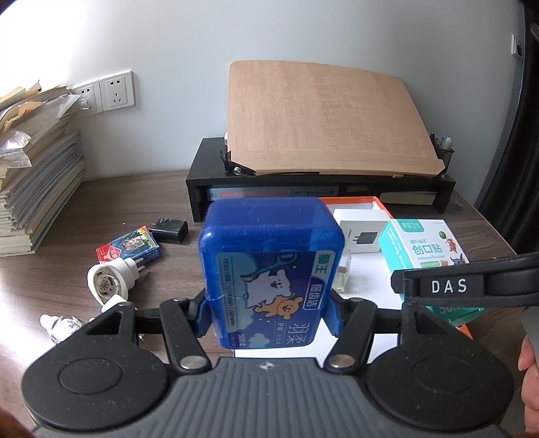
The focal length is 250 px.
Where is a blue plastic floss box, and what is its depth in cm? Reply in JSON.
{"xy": [270, 254], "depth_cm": 9.3}
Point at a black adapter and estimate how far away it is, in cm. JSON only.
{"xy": [165, 230], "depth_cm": 34.1}
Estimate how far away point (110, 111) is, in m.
0.445
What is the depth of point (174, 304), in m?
0.098
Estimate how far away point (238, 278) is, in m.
0.099
